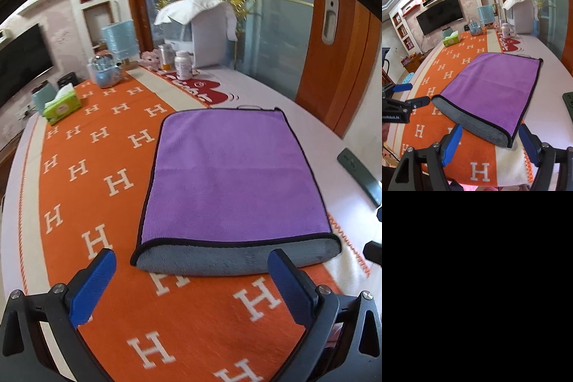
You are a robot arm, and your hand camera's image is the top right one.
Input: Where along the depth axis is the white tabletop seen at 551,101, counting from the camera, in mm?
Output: Around 218 millimeters
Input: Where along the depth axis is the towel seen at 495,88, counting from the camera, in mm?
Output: Around 296 millimeters
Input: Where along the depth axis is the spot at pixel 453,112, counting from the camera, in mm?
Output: Around 273 millimeters
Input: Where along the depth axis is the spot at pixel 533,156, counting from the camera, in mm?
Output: Around 61 millimeters
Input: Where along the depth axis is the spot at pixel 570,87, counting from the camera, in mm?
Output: Around 216 millimeters
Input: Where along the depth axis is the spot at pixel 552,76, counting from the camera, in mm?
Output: Around 264 millimeters
